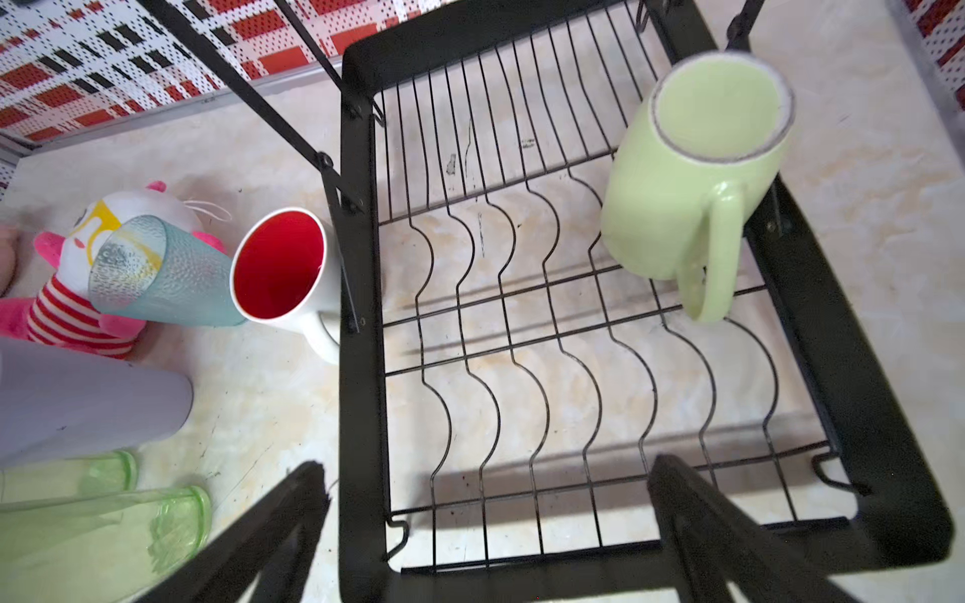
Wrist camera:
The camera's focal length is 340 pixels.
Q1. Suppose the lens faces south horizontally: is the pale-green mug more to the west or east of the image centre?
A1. west

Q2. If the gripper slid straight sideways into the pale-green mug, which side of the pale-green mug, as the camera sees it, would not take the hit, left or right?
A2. right

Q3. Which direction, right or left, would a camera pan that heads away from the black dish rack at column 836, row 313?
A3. left

